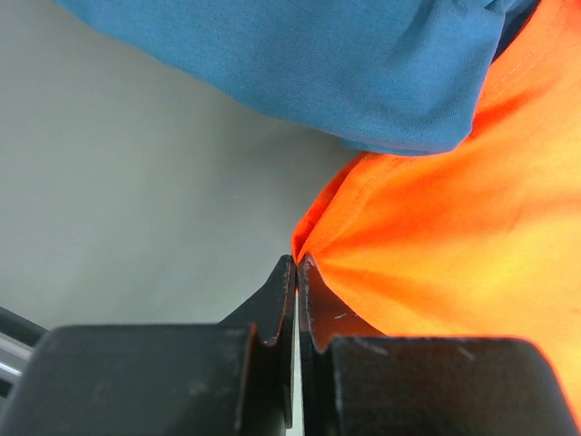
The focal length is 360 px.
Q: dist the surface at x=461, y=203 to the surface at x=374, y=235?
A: approximately 4.8 centimetres
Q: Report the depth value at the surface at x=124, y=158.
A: approximately 18.5 centimetres
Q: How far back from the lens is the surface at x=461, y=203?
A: approximately 18.2 centimetres
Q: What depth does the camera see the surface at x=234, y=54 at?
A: approximately 13.2 centimetres
